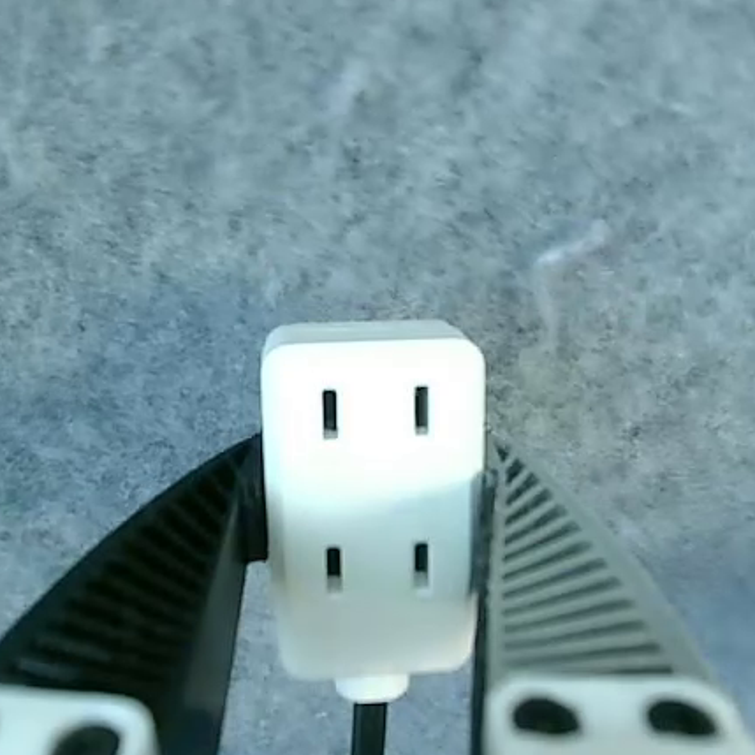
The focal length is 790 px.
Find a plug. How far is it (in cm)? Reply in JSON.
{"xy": [373, 405], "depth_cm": 11.3}
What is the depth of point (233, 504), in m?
0.114
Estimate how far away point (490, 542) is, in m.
0.104
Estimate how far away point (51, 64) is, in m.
0.125
